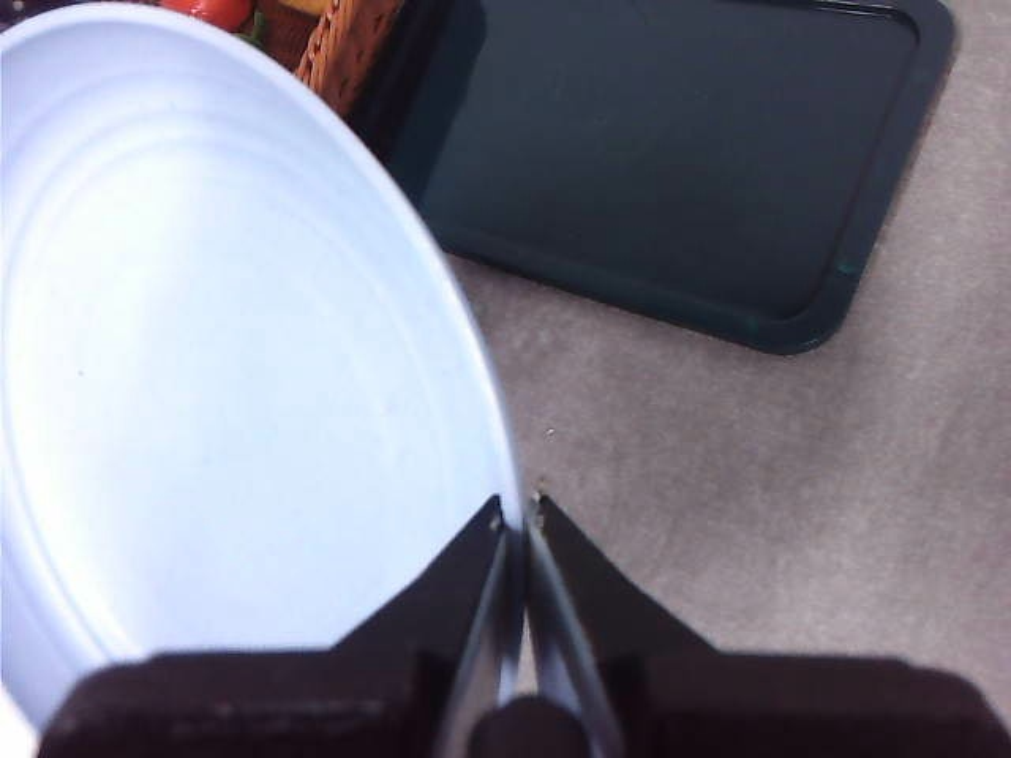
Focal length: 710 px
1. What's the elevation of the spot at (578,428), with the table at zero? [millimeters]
0 millimeters
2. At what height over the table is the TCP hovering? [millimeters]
177 millimeters
